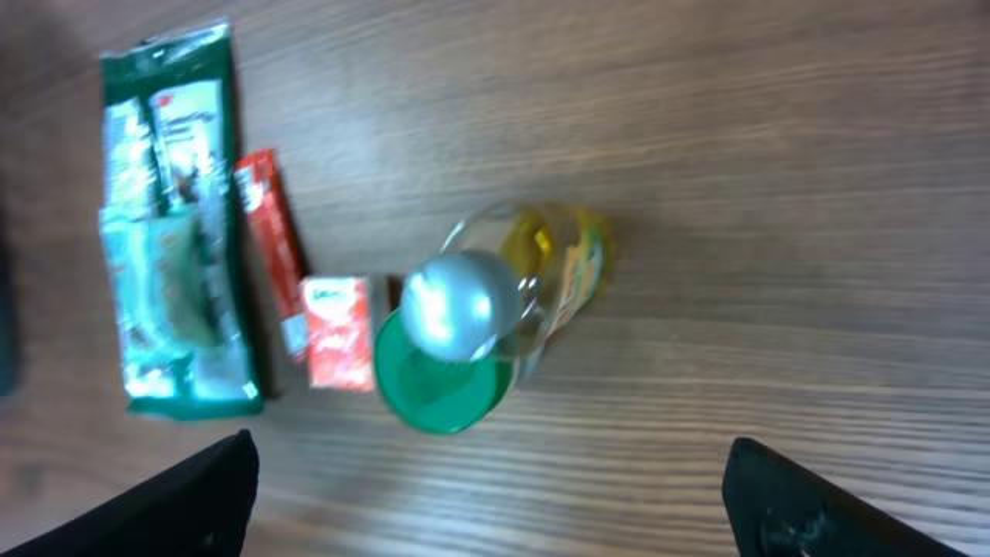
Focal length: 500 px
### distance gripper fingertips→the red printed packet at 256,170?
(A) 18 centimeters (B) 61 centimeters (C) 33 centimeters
(C) 33 centimeters

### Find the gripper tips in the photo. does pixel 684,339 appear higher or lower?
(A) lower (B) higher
(B) higher

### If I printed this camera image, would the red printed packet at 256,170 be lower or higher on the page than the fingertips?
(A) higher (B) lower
(A) higher

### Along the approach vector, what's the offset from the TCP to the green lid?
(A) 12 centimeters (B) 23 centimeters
(A) 12 centimeters

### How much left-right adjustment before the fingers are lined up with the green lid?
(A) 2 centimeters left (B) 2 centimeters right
(A) 2 centimeters left

